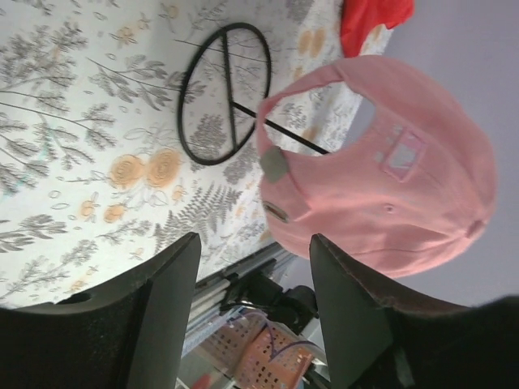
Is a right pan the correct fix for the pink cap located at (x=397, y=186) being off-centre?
Yes.
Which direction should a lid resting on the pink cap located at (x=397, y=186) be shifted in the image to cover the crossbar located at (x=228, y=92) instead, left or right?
Left.
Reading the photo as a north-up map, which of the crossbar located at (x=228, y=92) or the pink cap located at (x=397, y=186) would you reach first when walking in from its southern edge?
The pink cap.
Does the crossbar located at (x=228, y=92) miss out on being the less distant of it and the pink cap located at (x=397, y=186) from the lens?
Yes.
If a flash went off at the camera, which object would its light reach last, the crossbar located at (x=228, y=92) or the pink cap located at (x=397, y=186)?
The crossbar.
